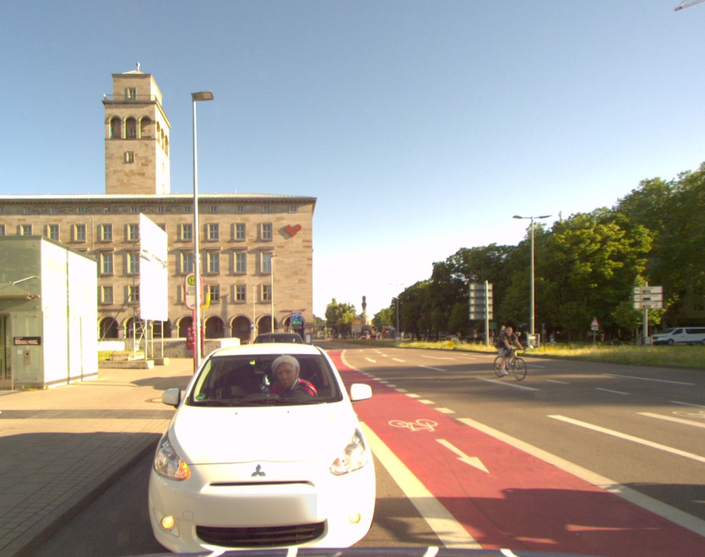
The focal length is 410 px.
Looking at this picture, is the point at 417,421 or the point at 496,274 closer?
the point at 417,421

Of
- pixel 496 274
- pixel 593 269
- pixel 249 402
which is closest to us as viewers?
pixel 249 402

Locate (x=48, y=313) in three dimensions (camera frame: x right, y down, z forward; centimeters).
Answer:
(-857, 90, 1055)

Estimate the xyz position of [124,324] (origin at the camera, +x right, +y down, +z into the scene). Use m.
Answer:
(-30.76, 5.94, 51.49)

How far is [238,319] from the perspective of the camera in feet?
188

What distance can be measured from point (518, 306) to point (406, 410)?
53.2m

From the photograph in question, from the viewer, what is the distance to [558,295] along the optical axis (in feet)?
211

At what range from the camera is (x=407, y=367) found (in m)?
19.3

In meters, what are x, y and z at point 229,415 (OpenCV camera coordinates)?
(-1.42, 1.55, 4.41)

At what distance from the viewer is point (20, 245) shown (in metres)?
10.3

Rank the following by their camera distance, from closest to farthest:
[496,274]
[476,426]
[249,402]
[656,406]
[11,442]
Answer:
[249,402] → [11,442] → [476,426] → [656,406] → [496,274]

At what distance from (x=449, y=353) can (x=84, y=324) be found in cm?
2349

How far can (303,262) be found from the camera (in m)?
56.5

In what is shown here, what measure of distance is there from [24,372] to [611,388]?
51.9 feet

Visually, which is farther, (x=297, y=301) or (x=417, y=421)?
(x=297, y=301)

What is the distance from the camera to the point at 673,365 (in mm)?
16329

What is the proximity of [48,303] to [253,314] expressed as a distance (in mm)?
44502

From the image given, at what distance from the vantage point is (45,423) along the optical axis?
6.53 meters

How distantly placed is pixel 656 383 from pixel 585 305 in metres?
48.3

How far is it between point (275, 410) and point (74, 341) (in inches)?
437

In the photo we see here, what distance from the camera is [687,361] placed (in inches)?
660

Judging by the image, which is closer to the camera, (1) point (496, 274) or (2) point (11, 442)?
(2) point (11, 442)

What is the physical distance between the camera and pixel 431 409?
8955 mm
